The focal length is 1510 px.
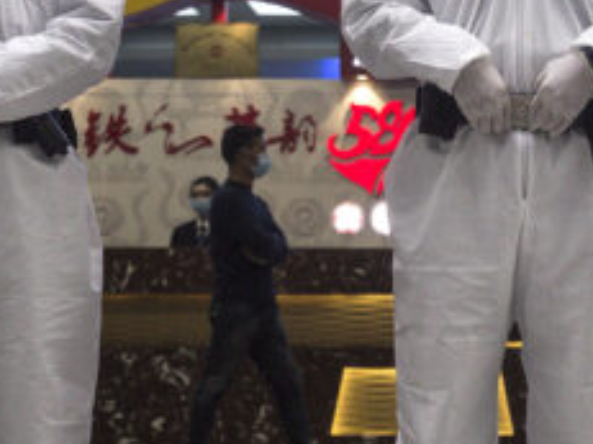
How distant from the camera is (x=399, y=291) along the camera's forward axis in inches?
110

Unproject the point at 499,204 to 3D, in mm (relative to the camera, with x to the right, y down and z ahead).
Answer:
(363, -31, 2714)

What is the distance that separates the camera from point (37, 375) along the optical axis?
115 inches

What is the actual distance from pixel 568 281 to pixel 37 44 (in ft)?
3.62

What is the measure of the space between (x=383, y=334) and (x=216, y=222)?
202 cm

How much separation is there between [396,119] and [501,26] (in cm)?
901

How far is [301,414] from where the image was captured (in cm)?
736

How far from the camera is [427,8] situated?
9.78ft

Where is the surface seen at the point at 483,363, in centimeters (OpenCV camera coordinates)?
(33, 25, 272)

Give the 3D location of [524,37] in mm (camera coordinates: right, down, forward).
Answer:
(428, -348, 2820)

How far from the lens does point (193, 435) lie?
7215mm

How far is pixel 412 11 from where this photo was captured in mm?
2816

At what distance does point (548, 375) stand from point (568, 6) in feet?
2.32

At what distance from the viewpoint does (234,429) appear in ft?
28.7

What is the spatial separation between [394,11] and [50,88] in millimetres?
673

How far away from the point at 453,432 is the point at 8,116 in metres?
1.01

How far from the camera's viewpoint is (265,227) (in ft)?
23.3

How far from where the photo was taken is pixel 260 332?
7.28m
